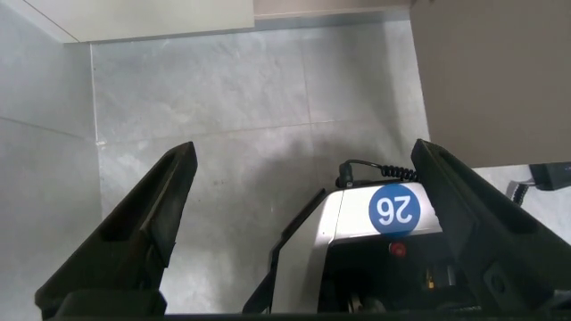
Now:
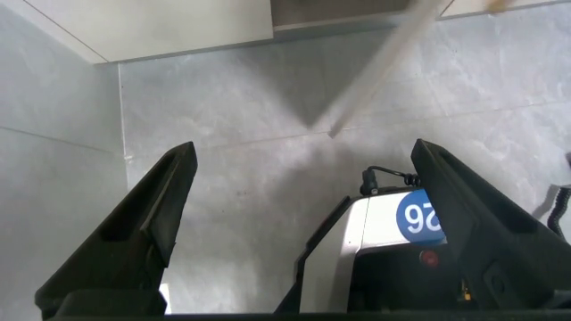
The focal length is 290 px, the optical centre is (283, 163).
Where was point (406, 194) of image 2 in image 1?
[379, 188]
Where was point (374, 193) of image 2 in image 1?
[349, 185]
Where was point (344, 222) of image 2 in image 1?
[319, 213]
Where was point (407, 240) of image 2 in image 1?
[378, 231]
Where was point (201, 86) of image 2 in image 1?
[179, 73]
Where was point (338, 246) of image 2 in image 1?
[312, 237]
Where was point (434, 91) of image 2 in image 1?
[410, 88]
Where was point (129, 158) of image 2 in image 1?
[102, 144]
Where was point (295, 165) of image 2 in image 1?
[273, 156]
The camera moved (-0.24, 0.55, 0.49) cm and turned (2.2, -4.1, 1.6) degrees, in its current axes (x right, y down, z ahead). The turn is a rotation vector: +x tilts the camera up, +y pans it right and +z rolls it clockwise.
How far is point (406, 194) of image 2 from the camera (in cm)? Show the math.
Same point in image 1: (379, 188)
Lens distortion: small
Without the rotation = (379, 188) rotated by (-2.2, 4.1, -1.6) degrees = (404, 197)
Parallax in y = 197 − 194 = 3 px, too small to triangulate
Estimated depth ≈ 49.6 cm
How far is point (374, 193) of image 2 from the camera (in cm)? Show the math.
Same point in image 1: (349, 185)
Lens distortion: small
Without the rotation = (349, 185) rotated by (-2.2, 4.1, -1.6) degrees = (372, 195)
Parallax in x = 372 − 374 = -2 px, too small to triangulate
Estimated depth ≈ 51.5 cm
